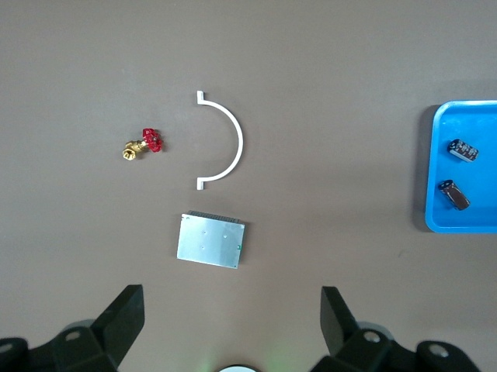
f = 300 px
Estimate the offset from the camera to the dark brown electrolytic capacitor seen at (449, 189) in millimetres, expressed along x forward, y right, z up.
Answer: (598, 397, 0)
Identify the red valve and give its position relative to the camera as x, y, z in millimetres, using the axes x forward, y right, z up.
Answer: (587, -195, 104)
From the gripper camera's point of view, where exactly is the white curved bracket? Please answer with x, y, z in millimetres using the axes x forward, y right, z up.
Answer: (596, -100, 175)
